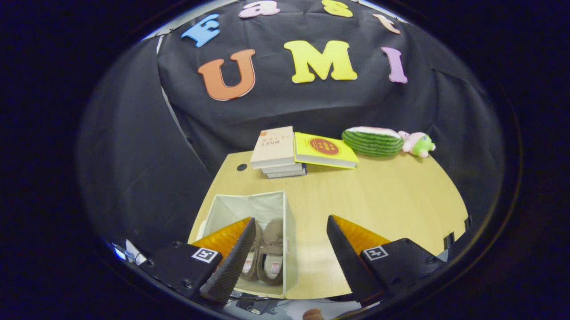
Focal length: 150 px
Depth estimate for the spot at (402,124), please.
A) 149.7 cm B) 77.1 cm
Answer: B) 77.1 cm
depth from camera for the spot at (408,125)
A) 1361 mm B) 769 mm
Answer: B) 769 mm
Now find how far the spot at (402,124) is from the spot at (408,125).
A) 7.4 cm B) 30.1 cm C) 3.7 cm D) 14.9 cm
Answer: A) 7.4 cm
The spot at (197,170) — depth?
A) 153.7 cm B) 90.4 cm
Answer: B) 90.4 cm
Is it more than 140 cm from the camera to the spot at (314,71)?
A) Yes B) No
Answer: B) No
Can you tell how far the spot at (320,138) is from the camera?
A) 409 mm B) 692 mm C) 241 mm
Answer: B) 692 mm
